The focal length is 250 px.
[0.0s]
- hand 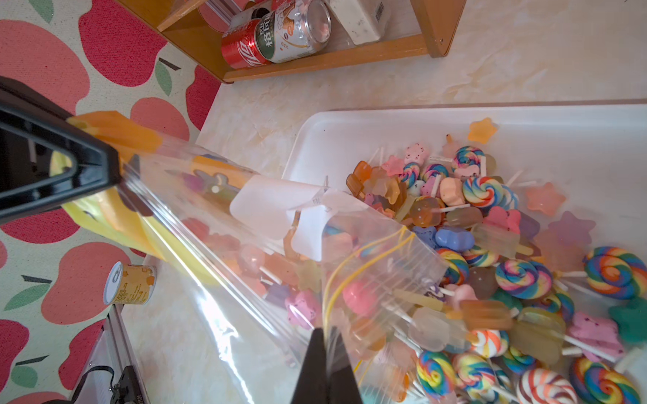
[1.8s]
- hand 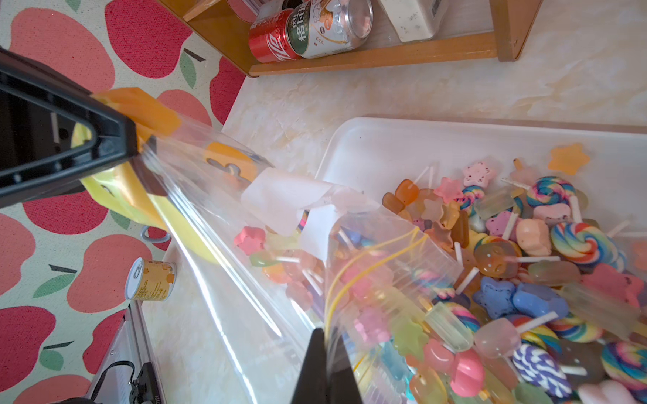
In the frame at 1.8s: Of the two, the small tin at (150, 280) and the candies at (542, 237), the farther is the small tin.
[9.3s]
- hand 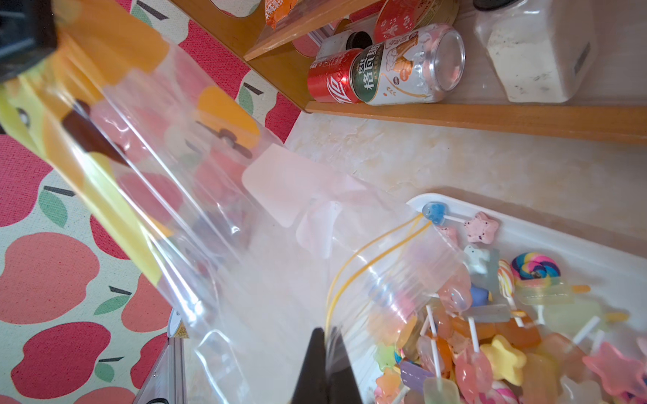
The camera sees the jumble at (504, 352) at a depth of 14.9 cm.
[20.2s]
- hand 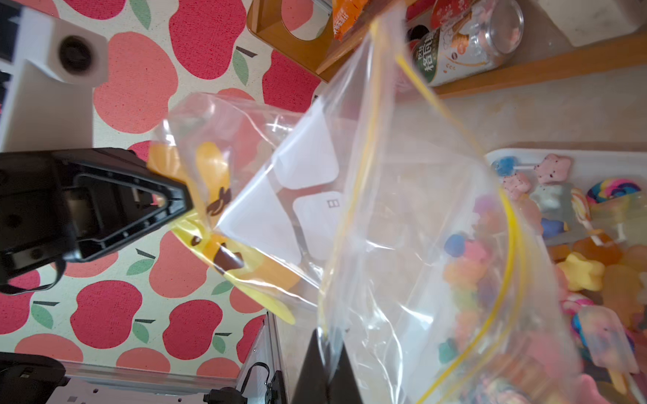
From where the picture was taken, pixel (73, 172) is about 13.0 cm away.
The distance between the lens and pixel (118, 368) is 66.7 cm.
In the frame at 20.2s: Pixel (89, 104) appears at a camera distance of 16.6 cm.
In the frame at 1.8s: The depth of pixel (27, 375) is 53.6 cm.
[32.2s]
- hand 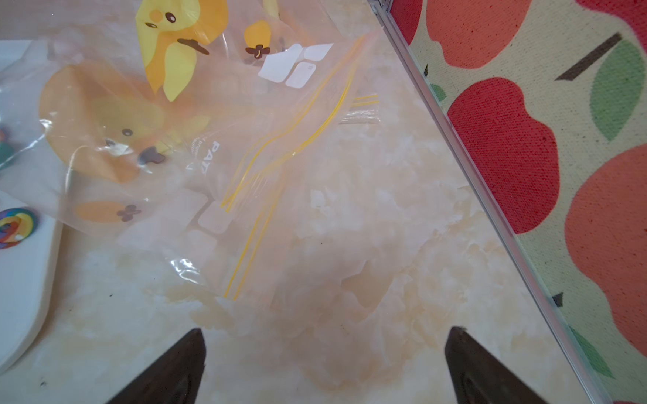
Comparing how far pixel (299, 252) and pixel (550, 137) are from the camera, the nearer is pixel (299, 252).
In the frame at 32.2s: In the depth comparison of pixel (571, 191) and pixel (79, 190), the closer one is pixel (79, 190).
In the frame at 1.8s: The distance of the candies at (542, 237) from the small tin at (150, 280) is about 57.7 cm.
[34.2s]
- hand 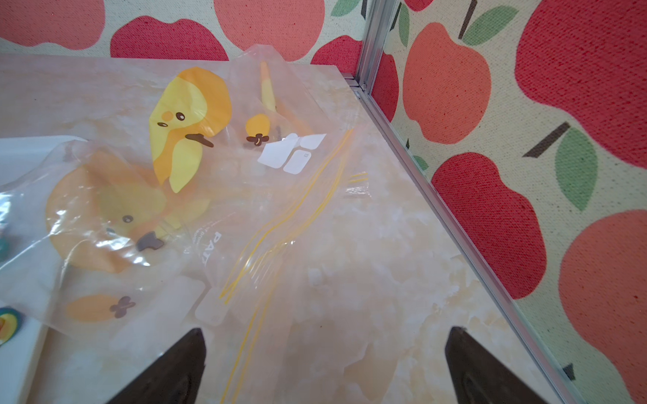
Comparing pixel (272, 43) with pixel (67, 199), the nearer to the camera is pixel (67, 199).
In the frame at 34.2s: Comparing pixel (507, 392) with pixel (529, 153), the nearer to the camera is pixel (507, 392).
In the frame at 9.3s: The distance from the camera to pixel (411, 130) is 30.1 cm.
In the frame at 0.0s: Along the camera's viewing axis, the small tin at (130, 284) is 47.7 cm out.
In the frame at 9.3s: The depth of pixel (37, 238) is 44.8 cm.
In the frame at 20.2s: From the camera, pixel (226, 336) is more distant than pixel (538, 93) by 48.0 cm.
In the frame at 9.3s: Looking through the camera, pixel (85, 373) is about 56.6 cm away.
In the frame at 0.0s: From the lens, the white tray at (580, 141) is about 17.7 cm away.
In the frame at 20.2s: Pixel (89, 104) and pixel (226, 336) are 71.7 cm apart.
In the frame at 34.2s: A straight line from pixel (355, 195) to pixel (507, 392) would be 23.3 cm long.
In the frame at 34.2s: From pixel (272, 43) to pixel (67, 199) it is 42.0 cm.
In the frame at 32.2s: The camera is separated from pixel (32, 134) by 15.8 cm.
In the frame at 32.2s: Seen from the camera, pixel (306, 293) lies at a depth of 18.4 cm.
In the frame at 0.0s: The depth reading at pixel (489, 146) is 21.0 cm.
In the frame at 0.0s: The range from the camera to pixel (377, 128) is 28.6 cm.
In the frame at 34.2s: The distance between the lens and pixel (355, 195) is 29.2 cm.
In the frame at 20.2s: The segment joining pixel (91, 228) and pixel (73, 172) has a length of 3.1 cm.
